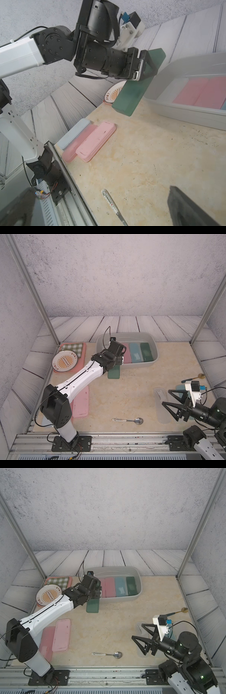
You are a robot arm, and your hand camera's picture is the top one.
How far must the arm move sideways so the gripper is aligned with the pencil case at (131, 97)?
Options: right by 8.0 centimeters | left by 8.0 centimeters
right by 8.0 centimeters

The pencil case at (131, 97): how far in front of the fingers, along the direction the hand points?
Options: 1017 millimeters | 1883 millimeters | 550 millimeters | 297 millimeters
297 millimeters

